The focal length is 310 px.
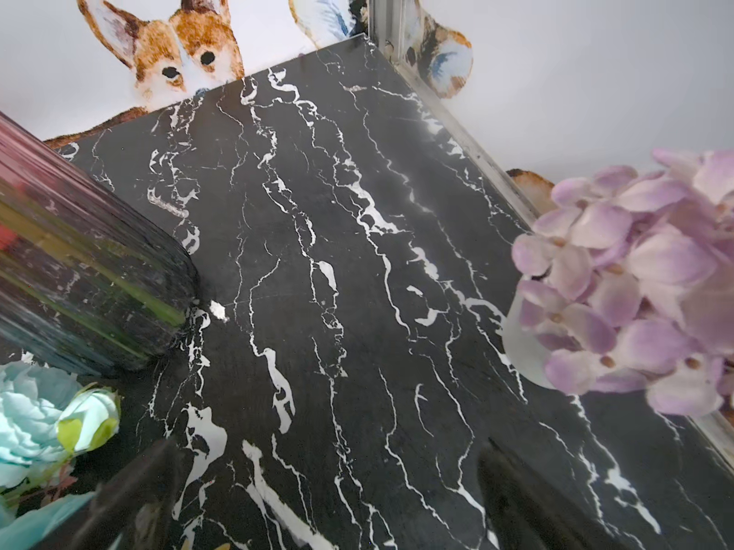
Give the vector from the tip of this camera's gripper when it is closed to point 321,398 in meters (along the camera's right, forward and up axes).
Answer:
(-0.018, 0.098, -0.021)

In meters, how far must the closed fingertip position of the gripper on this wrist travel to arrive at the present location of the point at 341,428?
0.097

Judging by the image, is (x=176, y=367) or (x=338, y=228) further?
(x=338, y=228)

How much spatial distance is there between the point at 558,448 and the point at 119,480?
0.665 ft

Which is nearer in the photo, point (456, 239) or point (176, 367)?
point (176, 367)

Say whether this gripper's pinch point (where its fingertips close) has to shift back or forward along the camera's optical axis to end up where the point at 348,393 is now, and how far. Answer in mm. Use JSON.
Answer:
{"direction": "forward", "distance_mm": 99}

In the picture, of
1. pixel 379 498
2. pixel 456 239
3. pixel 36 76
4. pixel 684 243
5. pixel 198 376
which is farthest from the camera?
pixel 36 76

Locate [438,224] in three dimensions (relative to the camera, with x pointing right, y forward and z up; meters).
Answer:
(0.054, 0.250, 0.037)

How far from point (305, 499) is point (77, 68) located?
1.507 ft

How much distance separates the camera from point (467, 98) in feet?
1.124

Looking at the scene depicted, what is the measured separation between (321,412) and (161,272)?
5.01 inches

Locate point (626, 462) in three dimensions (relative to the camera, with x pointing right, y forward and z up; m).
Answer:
(0.134, 0.178, -0.091)

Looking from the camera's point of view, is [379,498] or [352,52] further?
[352,52]

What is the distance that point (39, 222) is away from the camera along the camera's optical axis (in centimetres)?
11.3

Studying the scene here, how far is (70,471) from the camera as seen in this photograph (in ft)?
0.520

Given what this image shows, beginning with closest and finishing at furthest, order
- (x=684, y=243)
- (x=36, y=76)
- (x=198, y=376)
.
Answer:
(x=684, y=243) → (x=198, y=376) → (x=36, y=76)

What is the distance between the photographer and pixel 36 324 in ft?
0.450

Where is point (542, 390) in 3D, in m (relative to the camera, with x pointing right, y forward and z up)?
(0.101, 0.194, -0.064)

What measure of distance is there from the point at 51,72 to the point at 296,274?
0.361 metres

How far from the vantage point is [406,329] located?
0.212 meters

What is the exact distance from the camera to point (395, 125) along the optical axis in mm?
305

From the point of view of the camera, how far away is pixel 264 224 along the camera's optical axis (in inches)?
10.06

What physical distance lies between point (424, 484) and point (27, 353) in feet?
0.989

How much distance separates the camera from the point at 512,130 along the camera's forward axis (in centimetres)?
30.1

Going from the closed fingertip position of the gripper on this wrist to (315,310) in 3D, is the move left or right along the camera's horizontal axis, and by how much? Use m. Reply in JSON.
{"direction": "left", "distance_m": 0.027}

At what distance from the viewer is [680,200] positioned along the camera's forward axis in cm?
11.6

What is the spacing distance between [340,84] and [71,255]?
302 millimetres
